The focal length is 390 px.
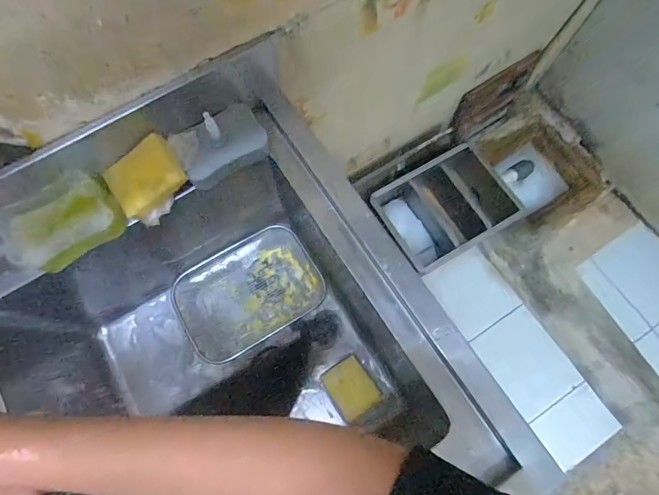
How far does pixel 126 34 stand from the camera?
45.5cm

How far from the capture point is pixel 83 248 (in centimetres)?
56.1

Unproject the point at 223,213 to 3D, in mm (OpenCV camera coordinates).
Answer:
(-241, -77, 887)

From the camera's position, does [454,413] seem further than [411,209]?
No

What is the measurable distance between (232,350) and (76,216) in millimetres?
402

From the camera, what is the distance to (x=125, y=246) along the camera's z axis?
85.1cm

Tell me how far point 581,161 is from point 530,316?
577 mm

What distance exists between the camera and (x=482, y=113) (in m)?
1.341

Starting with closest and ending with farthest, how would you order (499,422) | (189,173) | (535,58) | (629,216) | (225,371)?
1. (499,422)
2. (189,173)
3. (225,371)
4. (535,58)
5. (629,216)

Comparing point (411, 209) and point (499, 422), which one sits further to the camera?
point (411, 209)

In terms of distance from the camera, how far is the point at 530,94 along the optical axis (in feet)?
4.552

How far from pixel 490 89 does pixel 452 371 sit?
1040 mm

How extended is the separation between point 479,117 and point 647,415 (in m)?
1.089

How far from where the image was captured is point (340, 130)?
3.556ft

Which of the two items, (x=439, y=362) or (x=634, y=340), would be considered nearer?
(x=439, y=362)

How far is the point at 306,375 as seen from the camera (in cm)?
82.1

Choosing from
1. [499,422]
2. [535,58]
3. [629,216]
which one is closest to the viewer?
[499,422]

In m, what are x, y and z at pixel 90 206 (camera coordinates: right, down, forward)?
(-0.349, -0.059, 0.565)

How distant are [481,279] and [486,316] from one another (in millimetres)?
157

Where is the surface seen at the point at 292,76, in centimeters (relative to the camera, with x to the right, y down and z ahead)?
(-6.2, -28.7, 65.6)

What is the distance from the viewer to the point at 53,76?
446 millimetres

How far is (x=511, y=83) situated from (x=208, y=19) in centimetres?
109.5

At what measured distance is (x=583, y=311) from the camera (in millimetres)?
1369
